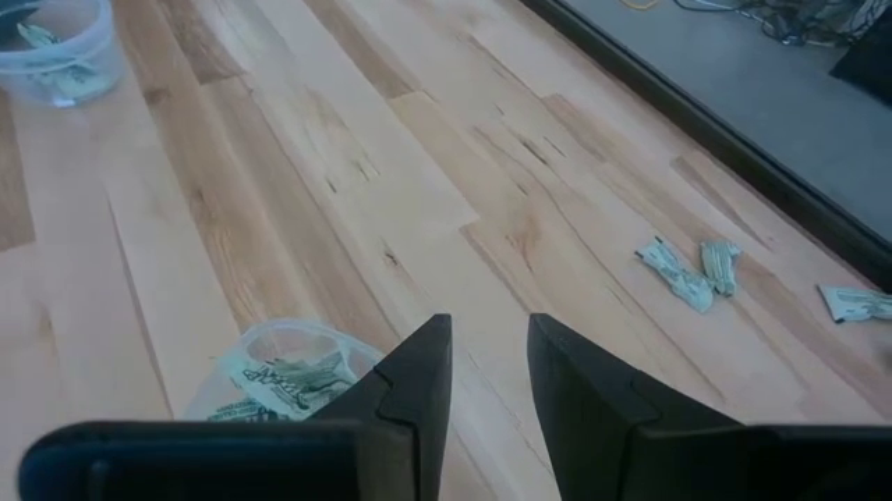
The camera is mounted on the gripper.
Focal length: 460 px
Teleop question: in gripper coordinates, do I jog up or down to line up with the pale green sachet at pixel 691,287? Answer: down
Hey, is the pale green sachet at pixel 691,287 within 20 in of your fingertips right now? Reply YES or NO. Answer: YES
